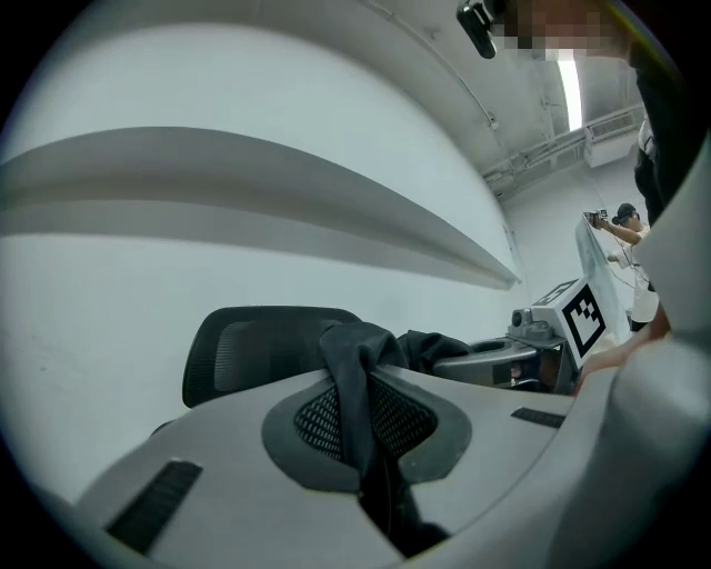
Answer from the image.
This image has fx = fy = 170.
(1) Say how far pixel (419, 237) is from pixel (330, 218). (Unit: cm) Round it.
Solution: 37 cm or so.
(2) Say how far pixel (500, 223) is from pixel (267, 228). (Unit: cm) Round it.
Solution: 242 cm or so.
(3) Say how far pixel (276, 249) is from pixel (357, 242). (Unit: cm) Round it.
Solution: 23 cm or so.
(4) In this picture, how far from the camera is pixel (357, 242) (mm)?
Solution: Roughly 474 mm from the viewpoint.
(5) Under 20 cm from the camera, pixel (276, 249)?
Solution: No.
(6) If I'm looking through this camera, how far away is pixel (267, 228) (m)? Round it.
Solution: Somewhere near 0.33 m.
